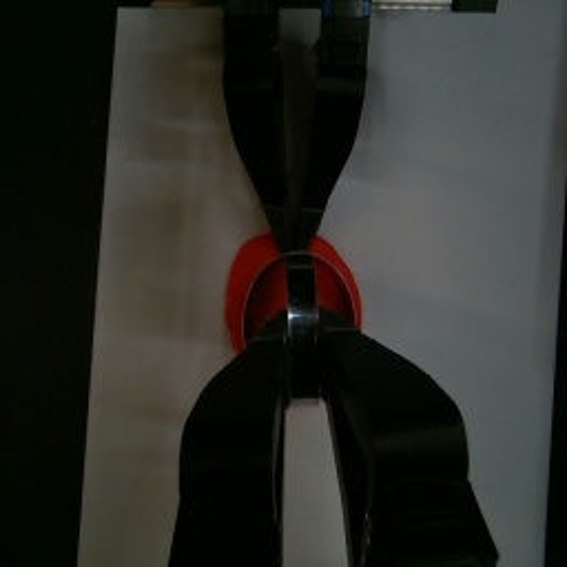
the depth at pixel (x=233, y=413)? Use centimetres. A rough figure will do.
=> About 8 cm
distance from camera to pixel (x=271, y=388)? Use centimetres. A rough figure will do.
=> About 9 cm
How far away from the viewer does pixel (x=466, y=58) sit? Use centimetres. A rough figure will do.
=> About 20 cm
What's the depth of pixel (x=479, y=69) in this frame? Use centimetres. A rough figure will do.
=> About 20 cm
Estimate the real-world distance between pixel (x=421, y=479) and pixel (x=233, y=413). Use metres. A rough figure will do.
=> About 0.04 m
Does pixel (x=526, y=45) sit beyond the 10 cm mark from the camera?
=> Yes
